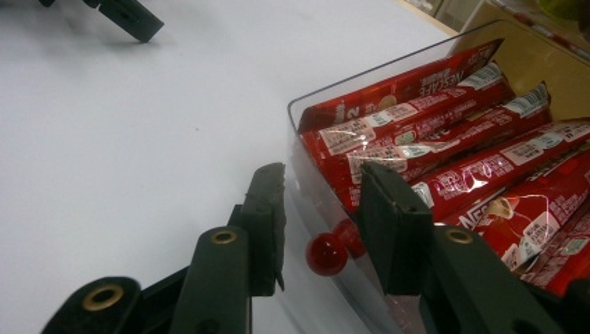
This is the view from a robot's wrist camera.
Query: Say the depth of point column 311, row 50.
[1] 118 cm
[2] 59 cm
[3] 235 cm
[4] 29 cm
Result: 4
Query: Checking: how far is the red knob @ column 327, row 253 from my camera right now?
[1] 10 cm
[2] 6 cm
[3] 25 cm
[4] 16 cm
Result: 1
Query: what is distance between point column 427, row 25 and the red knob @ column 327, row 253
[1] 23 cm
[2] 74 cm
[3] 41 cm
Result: 3
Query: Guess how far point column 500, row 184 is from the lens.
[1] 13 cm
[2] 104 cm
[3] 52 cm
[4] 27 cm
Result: 1
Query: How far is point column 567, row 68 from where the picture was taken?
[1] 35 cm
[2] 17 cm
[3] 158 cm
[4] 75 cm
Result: 2
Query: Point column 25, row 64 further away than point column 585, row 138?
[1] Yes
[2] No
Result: 1
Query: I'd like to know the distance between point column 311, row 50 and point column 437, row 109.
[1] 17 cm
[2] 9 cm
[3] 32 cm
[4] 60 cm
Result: 1
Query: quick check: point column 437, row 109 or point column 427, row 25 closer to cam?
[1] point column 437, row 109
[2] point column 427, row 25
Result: 1
